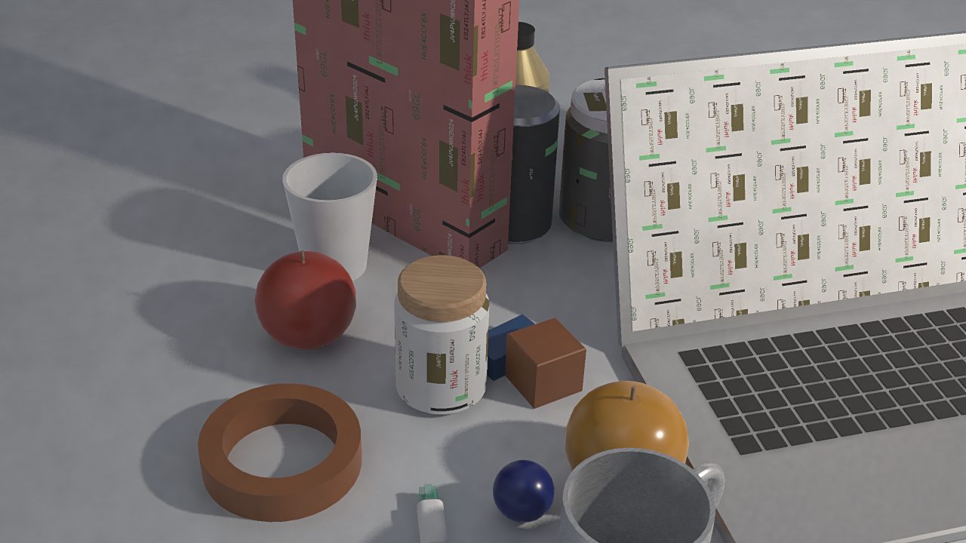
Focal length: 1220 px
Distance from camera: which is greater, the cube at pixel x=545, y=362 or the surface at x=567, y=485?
cube at pixel x=545, y=362

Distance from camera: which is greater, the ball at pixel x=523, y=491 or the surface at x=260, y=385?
surface at x=260, y=385

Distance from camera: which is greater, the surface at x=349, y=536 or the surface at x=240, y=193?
surface at x=240, y=193

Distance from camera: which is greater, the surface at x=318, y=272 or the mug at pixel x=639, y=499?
surface at x=318, y=272

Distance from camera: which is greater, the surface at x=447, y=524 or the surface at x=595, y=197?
surface at x=595, y=197

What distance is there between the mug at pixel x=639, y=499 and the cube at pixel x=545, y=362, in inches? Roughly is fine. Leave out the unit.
6

